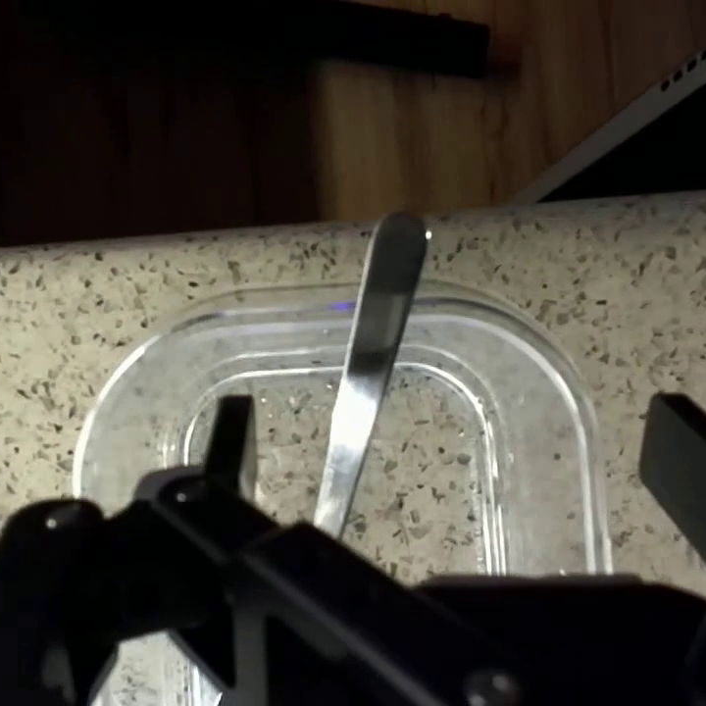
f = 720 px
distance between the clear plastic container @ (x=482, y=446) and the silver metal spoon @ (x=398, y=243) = 0.10 metres
